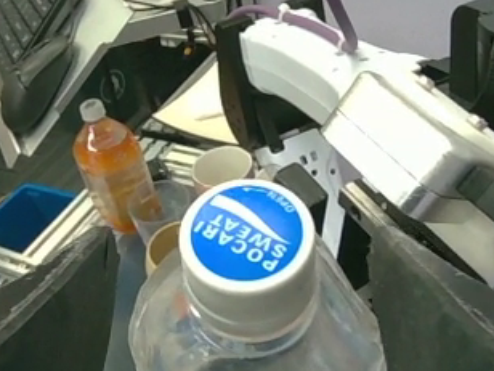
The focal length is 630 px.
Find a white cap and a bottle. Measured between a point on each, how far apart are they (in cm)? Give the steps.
White cap: pixel (247, 232), depth ≈ 13.4 cm
Bottle: pixel (255, 344), depth ≈ 14.0 cm
Gap in the image plane ≈ 2.6 cm
Depth gap = 14.0 - 13.4 = 0.6 cm
Distance = sqrt(gap in the image plane^2 + depth gap^2) = sqrt(2.6^2 + 0.6^2) = 2.7 cm
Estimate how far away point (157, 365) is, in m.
0.159
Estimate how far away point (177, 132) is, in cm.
111.1
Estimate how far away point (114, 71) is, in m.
2.278
